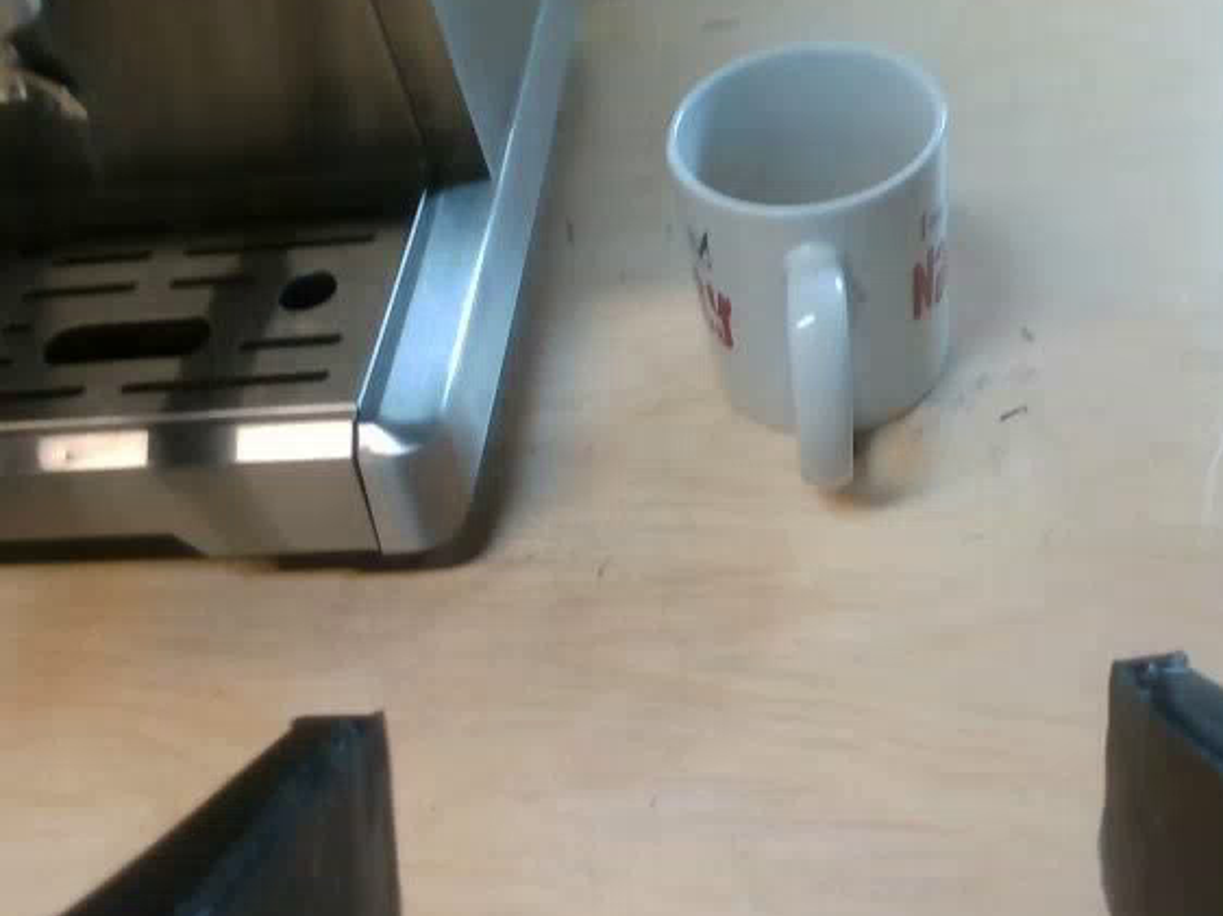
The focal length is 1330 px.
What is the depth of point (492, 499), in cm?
43.5
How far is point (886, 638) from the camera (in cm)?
38.0
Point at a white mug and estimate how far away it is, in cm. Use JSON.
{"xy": [806, 153], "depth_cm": 43.0}
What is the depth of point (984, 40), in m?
0.560
